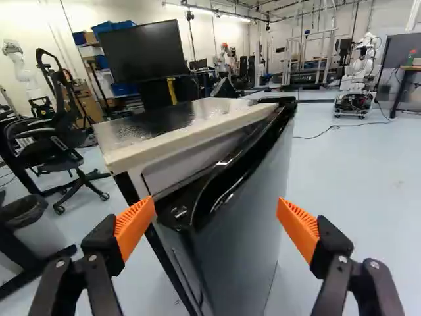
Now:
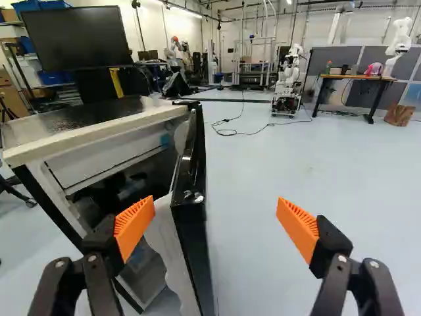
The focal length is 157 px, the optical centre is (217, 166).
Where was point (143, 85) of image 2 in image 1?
[193, 93]
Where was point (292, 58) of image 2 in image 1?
[365, 48]
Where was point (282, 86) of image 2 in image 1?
[350, 82]
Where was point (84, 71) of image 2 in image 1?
[147, 82]
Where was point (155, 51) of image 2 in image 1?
[204, 60]
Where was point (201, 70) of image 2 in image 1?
[247, 73]
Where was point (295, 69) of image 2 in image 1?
[368, 61]
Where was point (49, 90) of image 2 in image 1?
[119, 100]
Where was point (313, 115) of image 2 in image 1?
[391, 115]
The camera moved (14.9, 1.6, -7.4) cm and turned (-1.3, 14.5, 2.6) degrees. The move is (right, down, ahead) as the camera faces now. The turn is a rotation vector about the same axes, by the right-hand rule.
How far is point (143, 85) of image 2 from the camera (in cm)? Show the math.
Same point in image 1: (193, 93)
Lens distortion: small
Without the rotation = (193, 93) rotated by (1.3, -14.5, -2.6) degrees = (145, 85)
Disparity in x = 145 - 143 = 2 px, too small to triangulate
Depth by eye ~ 398.1 cm
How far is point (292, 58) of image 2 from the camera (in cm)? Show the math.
Same point in image 1: (365, 48)
Lens distortion: too large to triangulate
Depth by eye ~ 235.5 cm
